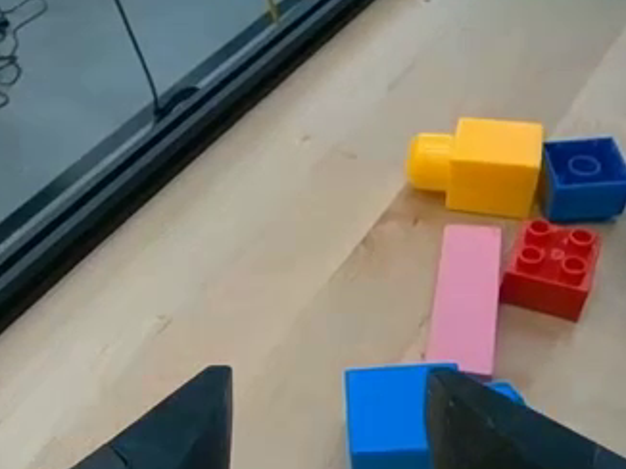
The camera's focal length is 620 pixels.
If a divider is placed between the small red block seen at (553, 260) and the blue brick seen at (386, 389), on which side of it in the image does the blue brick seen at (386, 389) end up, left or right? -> Left
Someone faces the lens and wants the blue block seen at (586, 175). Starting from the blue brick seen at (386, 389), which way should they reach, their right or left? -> Left
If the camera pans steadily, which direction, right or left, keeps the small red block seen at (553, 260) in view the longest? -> Right
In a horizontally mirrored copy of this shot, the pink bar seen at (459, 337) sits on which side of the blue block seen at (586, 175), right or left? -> Right
